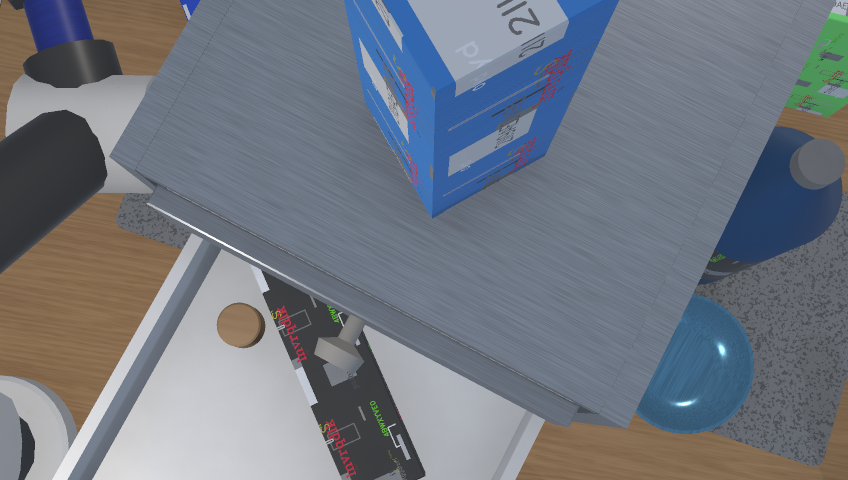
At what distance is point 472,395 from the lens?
677 millimetres

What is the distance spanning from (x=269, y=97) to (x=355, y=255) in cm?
9.3

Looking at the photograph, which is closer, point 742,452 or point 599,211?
point 599,211

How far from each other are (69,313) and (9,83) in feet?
0.756

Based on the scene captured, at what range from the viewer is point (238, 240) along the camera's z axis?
0.540m

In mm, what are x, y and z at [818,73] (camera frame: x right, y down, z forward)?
(338, -143, 894)

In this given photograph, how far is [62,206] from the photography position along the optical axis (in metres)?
0.802

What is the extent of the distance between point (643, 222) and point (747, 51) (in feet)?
0.346

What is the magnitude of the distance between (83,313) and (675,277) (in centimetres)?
62.7

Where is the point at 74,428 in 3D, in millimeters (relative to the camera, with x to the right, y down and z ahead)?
(-314, 169, 938)

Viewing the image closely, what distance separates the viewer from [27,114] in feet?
2.752

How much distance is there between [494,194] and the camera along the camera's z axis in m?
0.526

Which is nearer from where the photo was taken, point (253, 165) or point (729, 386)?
point (253, 165)

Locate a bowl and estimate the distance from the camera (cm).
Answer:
[700,372], 94.7 cm

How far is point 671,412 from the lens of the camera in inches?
36.82

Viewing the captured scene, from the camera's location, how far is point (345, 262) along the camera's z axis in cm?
52.1

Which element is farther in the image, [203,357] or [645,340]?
[203,357]

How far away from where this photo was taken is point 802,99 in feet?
3.153
